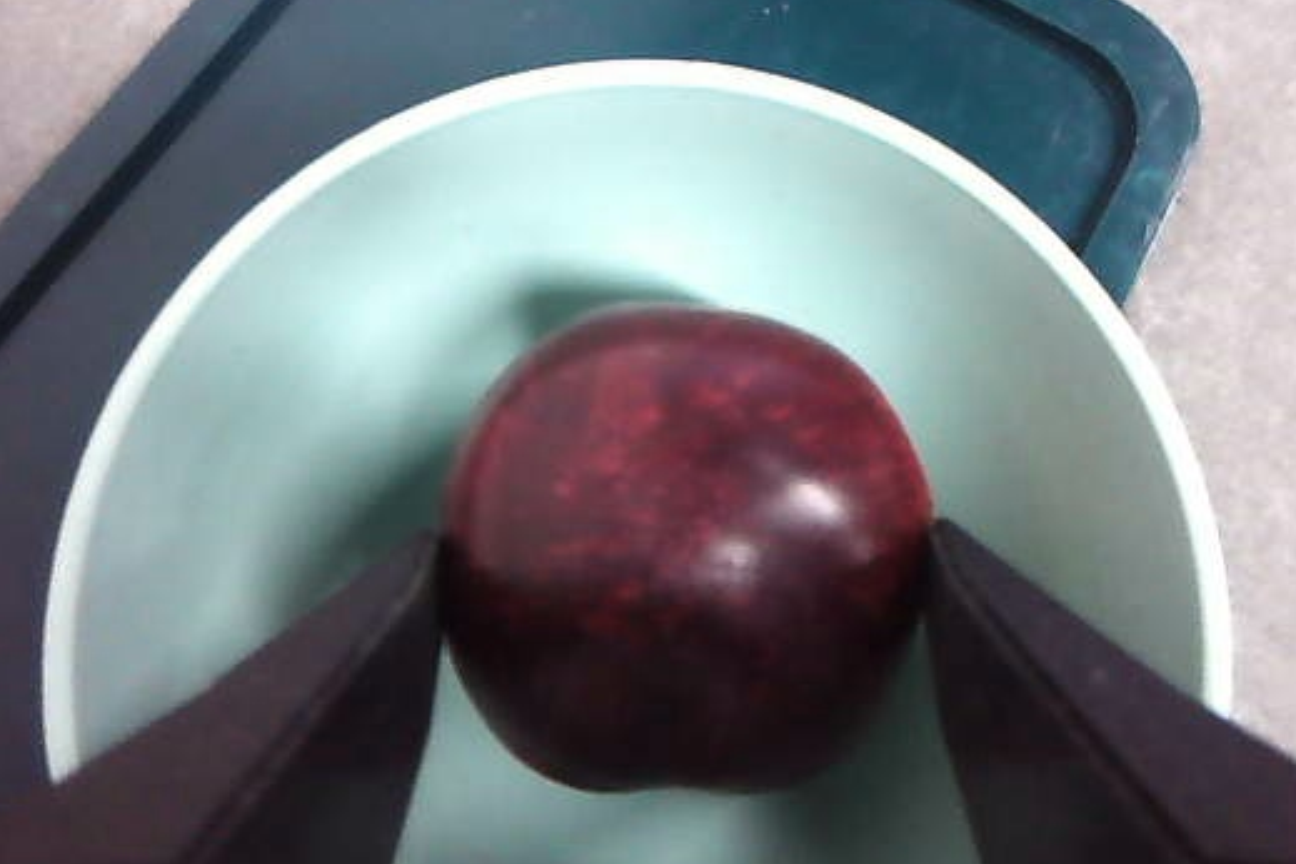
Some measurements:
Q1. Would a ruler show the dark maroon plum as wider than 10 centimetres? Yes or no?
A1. no

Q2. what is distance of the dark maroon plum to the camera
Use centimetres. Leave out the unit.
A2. 10.8

